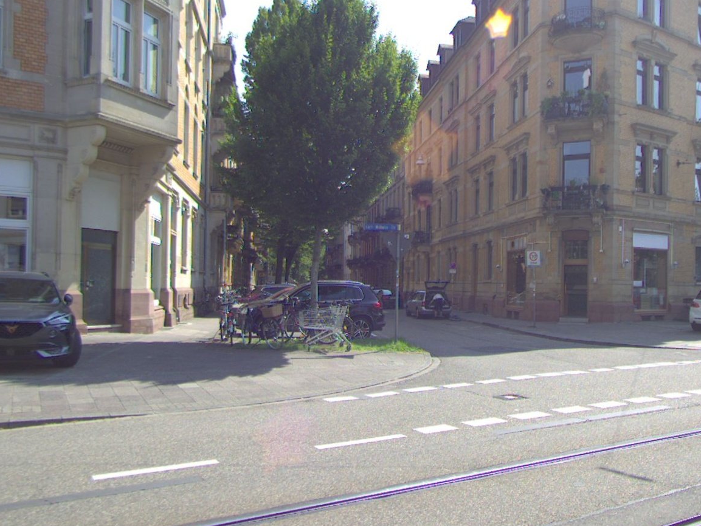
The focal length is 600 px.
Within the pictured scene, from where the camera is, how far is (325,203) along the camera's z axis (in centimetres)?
1418

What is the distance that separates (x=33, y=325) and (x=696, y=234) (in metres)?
28.3

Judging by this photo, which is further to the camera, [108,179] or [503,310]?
[503,310]

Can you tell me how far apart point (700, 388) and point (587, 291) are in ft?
56.1

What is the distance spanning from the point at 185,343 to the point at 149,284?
5646 mm

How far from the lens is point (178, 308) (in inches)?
900

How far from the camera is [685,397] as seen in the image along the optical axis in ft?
24.7

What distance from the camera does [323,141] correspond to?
523 inches

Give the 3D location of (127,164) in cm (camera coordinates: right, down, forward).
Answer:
(-605, -256, 1671)

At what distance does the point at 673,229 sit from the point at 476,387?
22280 mm

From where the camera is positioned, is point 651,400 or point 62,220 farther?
point 62,220

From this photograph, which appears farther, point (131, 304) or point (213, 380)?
point (131, 304)

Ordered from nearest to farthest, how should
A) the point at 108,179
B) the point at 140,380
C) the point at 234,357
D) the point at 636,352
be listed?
the point at 140,380, the point at 234,357, the point at 636,352, the point at 108,179

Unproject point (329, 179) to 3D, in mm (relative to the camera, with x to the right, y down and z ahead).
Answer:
(-452, -1796, 13582)

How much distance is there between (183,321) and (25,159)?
6545 millimetres

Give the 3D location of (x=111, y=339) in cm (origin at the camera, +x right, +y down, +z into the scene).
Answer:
(-503, 156, 1290)

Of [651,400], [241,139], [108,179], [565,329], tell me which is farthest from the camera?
[565,329]

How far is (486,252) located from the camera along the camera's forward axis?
33.0m

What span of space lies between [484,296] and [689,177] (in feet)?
36.7

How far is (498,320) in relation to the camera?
79.9 ft

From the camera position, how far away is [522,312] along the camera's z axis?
26.5m

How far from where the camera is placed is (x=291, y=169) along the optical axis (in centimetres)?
1354

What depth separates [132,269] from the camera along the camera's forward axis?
16.8m
